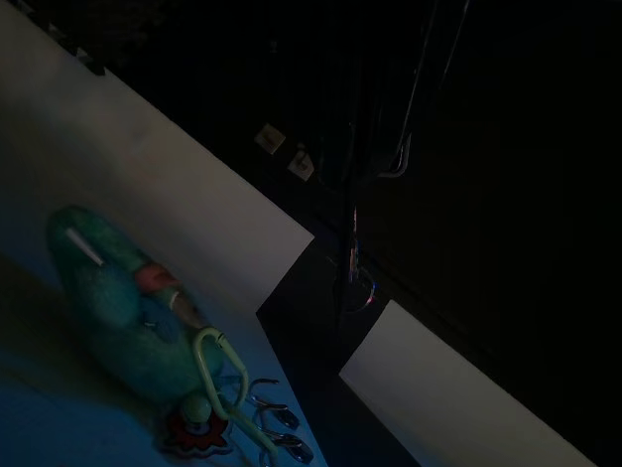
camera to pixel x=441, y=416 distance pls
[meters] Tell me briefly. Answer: Around 0.831 metres.
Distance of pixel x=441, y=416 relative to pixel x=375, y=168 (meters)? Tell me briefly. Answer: Somewhere around 0.886 metres.
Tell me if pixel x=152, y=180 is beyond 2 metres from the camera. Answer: no
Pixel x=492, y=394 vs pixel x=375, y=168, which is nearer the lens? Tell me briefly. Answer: Looks like pixel x=375, y=168.
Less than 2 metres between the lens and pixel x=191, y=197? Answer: yes
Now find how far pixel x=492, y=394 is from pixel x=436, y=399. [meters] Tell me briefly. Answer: 0.120 metres or so.
